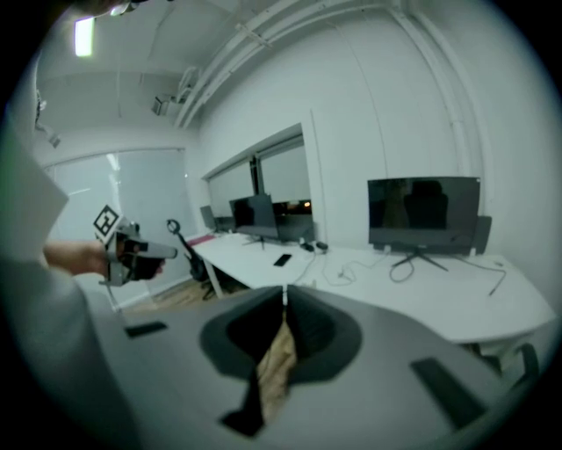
Query: Can you tell how far point (314, 228) is from the camera (meters)?
Result: 1.10 metres
Query: Depth reading at point (219, 279) (meters)?
Result: 1.83 metres
Query: Looking at this photo, is point (215, 238) farther from the camera than point (187, 237)?
Result: no
Query: Which sits in front relative to the camera, point (223, 124) or point (331, 216)?
Result: point (331, 216)
Query: For the log: distance between point (223, 124) and point (215, 238) (meters)?
Result: 1.66 metres
